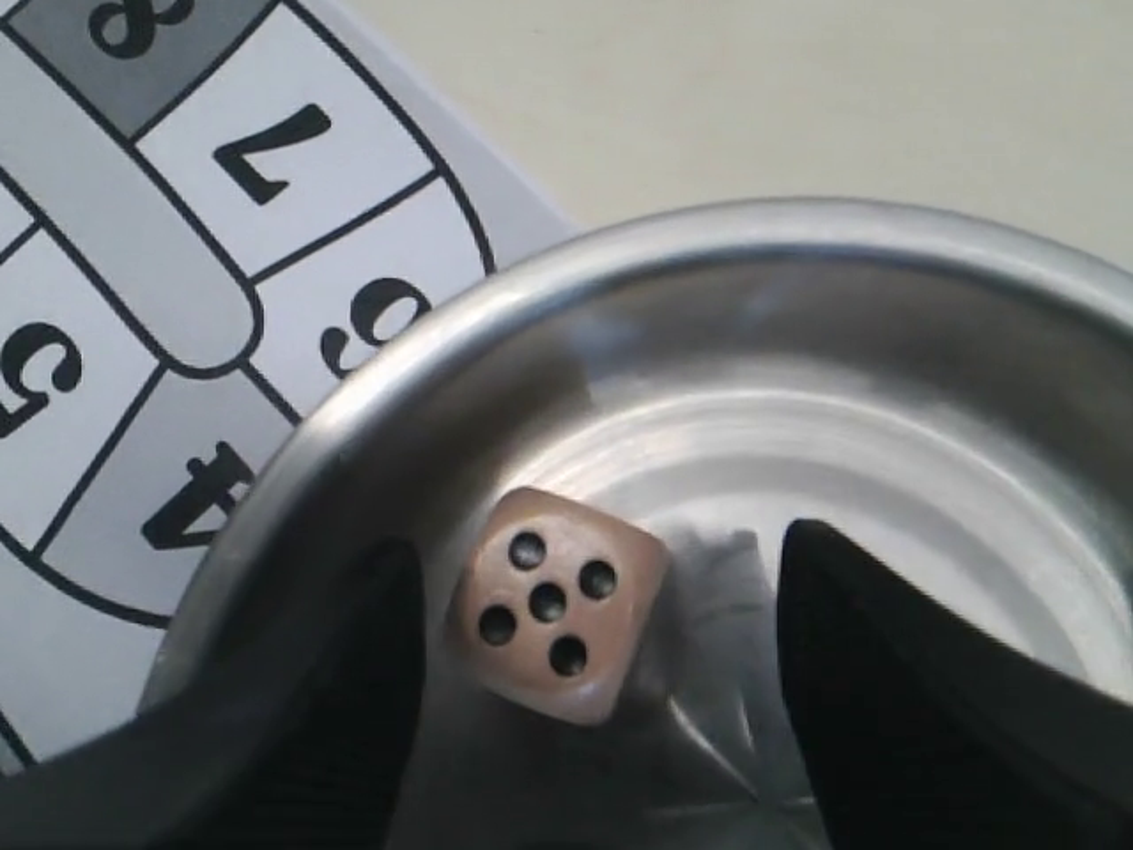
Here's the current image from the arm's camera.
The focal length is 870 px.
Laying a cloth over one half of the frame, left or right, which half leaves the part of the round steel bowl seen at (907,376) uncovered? left
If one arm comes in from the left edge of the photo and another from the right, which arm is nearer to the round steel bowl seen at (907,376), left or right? right
